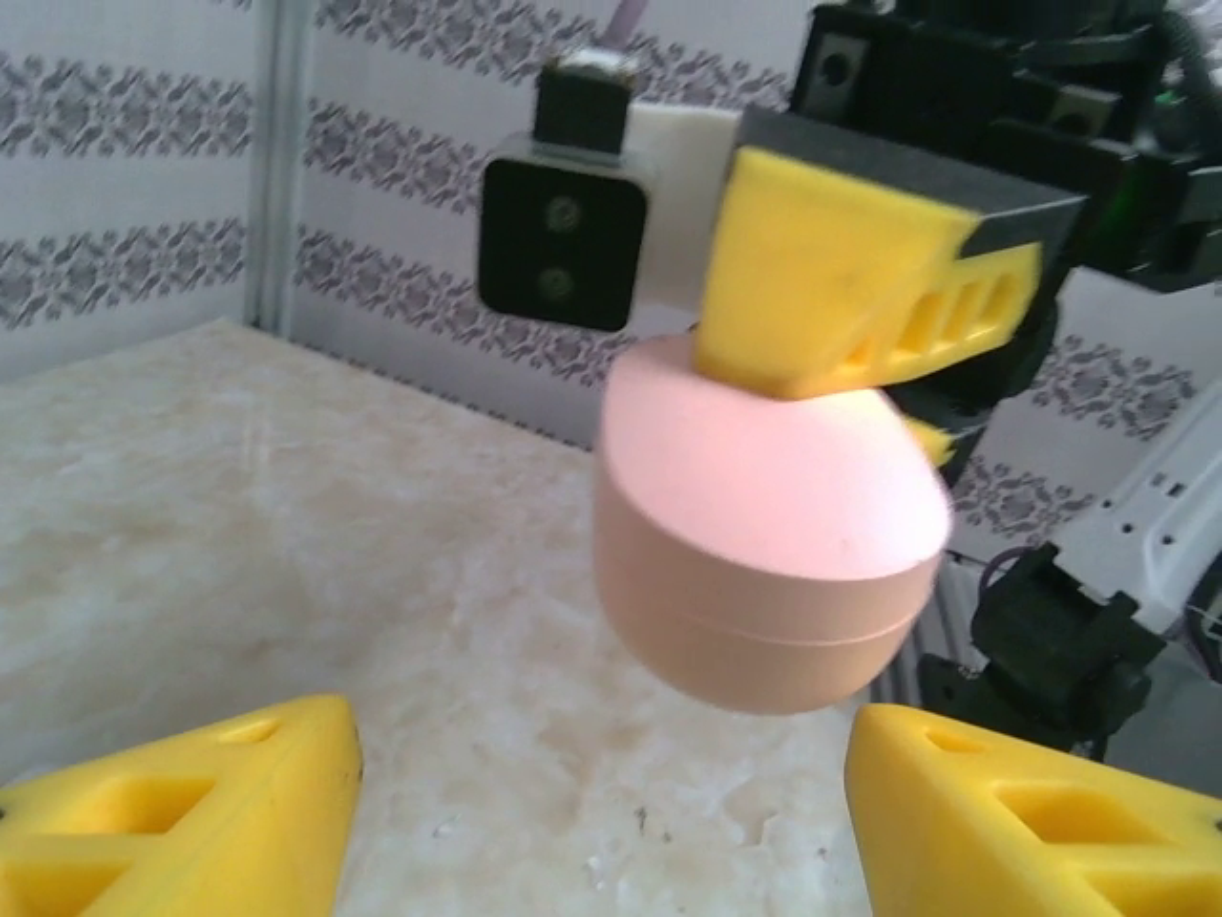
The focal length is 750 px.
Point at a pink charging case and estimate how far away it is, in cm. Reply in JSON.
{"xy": [770, 533], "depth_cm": 7.5}
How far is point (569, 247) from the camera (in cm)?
18.3
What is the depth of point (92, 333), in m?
0.670
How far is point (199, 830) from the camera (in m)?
0.063
